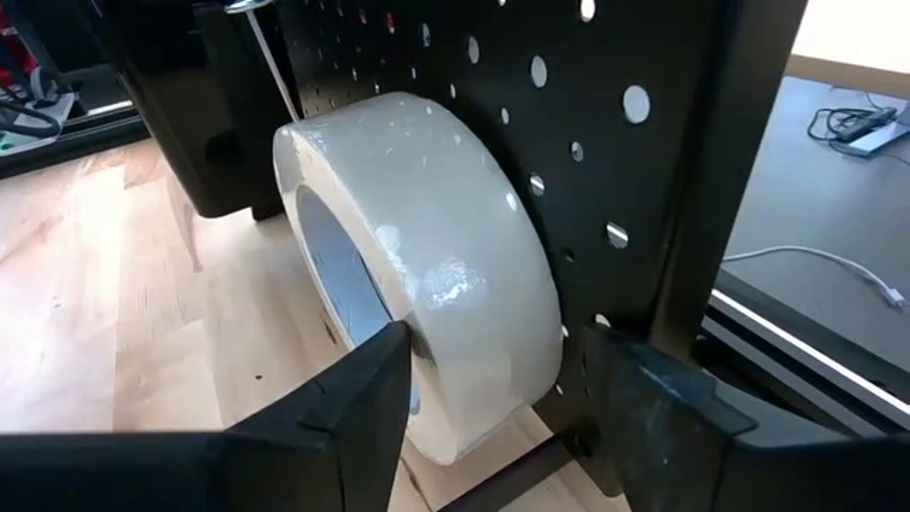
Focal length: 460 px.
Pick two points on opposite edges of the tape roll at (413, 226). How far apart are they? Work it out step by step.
Real size ≈ 9.4 cm
Edge pixels: (352, 105), (503, 421)
Apparent size = sqrt((503 - 352)^2 + (421 - 105)^2) = 350 px
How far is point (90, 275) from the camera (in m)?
0.308
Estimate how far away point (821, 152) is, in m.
0.348
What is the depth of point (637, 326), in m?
0.096
